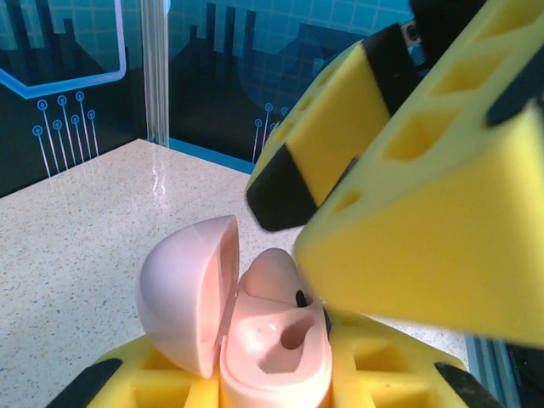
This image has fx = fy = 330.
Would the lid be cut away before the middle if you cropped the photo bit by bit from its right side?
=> no
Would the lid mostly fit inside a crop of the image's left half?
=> yes
